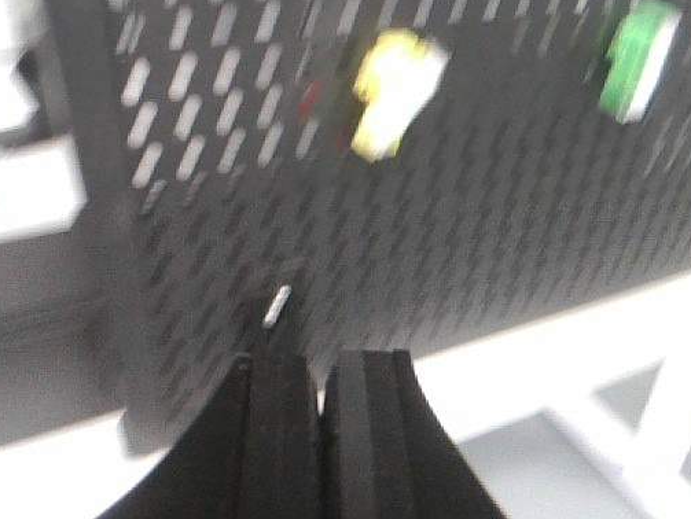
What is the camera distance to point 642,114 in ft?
1.15

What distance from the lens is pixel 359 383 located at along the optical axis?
0.10 meters

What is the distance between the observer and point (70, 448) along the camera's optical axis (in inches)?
12.93

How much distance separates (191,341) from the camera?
0.30 meters

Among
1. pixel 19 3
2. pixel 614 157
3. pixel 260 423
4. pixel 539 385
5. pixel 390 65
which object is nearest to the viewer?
pixel 260 423

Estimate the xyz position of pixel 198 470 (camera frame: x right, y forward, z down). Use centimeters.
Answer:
(-1.7, 7.8, 2.4)

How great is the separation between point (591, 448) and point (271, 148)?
1.25m

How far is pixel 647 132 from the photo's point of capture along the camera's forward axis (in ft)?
1.18

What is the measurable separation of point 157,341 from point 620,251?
0.27 m

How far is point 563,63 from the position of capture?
307mm

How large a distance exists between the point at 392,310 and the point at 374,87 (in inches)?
5.08

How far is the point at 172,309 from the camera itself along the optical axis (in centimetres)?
28.4

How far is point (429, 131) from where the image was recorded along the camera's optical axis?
293 mm

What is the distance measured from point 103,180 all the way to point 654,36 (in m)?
0.24

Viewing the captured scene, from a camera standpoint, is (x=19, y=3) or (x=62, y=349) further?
(x=62, y=349)

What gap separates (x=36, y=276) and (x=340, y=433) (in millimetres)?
252

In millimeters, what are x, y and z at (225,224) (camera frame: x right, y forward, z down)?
(-48, 273, -14)

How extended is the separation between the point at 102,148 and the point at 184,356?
10.7cm

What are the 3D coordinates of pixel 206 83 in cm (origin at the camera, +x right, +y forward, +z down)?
(-4.9, 23.7, -6.3)

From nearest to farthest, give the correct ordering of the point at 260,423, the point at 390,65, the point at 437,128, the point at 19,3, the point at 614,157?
the point at 260,423
the point at 19,3
the point at 390,65
the point at 437,128
the point at 614,157

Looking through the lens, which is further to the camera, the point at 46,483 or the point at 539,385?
the point at 539,385

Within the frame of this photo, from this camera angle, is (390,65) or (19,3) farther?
(390,65)

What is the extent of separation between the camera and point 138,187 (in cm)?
24.7
